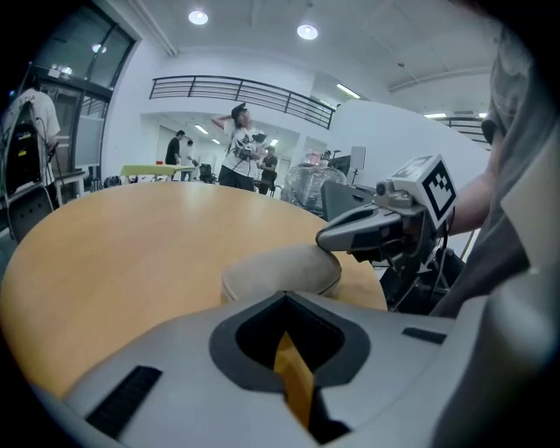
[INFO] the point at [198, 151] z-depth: 18.1 feet
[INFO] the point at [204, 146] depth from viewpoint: 18.1 feet
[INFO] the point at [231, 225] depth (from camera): 1.1 feet
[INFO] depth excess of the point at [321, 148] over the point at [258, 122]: 2.3 feet
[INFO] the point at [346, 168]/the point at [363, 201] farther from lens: The point at [346, 168]
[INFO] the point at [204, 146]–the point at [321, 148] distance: 18.5 feet
